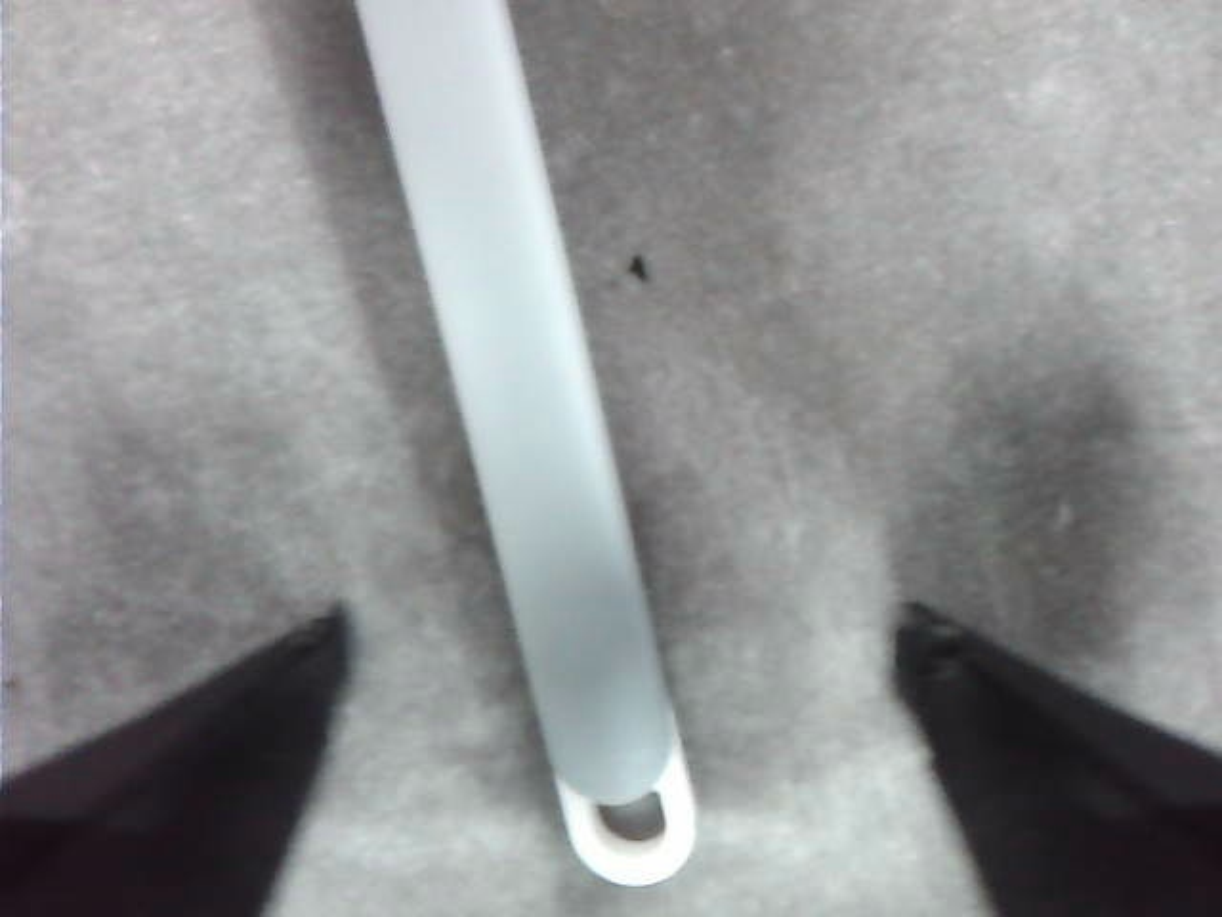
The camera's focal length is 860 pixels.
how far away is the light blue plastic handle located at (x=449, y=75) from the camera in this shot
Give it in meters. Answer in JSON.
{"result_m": 0.116}
